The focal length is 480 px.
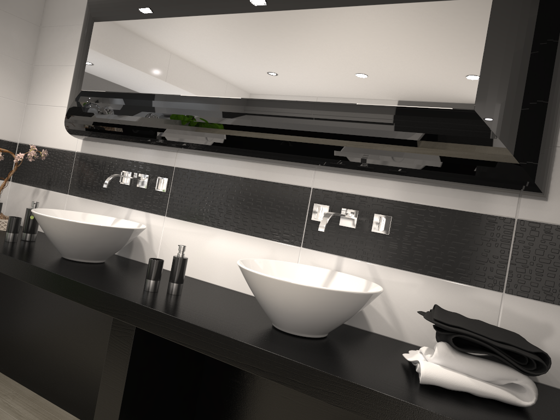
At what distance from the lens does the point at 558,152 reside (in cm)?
175

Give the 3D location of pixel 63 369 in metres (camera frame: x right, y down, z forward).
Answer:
(-1.19, 0.97, 2.66)

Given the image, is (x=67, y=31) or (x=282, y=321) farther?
(x=67, y=31)

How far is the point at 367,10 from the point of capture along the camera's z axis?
1900 millimetres

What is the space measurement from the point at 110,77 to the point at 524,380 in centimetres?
234

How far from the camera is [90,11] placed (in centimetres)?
279

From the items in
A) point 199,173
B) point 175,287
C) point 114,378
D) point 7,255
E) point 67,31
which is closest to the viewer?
point 114,378

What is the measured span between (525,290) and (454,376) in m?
0.54

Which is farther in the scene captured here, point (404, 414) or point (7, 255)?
point (7, 255)

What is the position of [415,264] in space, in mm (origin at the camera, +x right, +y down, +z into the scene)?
(549, 284, 1958)

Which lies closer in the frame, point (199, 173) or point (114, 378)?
point (114, 378)

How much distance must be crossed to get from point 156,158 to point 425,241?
156 cm

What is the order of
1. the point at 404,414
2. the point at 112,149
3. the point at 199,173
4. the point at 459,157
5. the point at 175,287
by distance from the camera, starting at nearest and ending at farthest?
the point at 404,414
the point at 459,157
the point at 175,287
the point at 199,173
the point at 112,149

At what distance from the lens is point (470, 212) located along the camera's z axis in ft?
6.15

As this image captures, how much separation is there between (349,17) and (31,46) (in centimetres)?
253

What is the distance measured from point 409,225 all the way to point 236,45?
111 cm

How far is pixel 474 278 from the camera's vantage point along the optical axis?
1.84 metres

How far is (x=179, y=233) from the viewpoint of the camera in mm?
2596

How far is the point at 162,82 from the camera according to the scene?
2.42m

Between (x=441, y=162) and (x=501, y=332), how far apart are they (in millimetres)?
608

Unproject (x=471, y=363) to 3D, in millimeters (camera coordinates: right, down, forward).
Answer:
(565, 500, 1432)

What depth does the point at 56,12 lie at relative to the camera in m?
3.38

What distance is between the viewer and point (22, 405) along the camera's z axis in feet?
8.51
